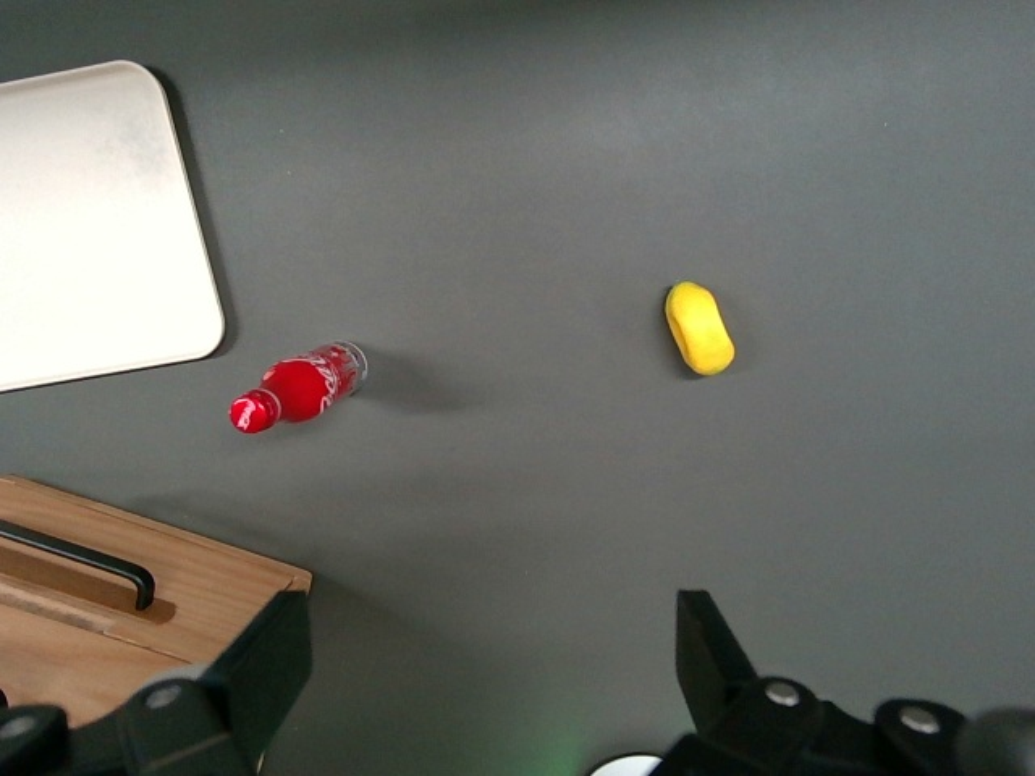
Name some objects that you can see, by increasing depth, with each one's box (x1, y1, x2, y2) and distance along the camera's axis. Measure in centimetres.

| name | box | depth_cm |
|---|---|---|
| red soda bottle | [230, 341, 367, 433] | 47.3 |
| wooden drawer cabinet | [0, 477, 312, 726] | 48.7 |
| yellow plastic object | [665, 281, 736, 375] | 53.1 |
| white tray | [0, 61, 223, 391] | 59.0 |

